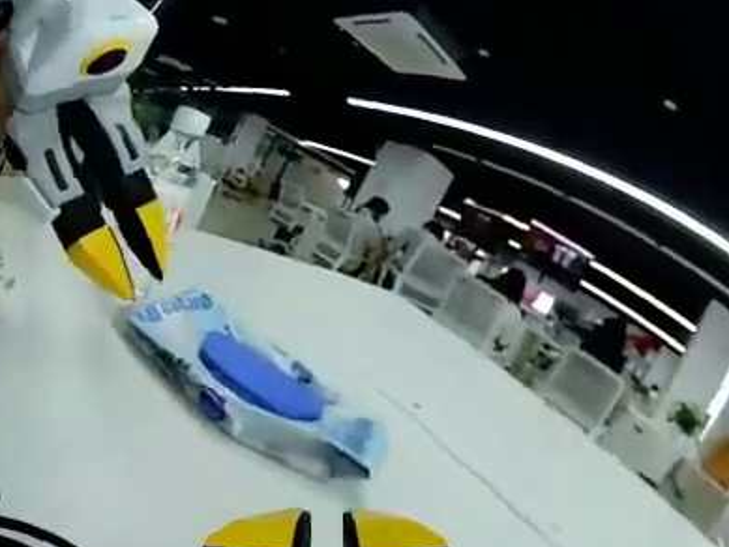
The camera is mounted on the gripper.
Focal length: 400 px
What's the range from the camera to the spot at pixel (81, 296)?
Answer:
10.8 inches
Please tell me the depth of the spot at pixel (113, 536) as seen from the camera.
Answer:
4.4 inches
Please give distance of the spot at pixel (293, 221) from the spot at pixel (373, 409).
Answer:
169.9 inches
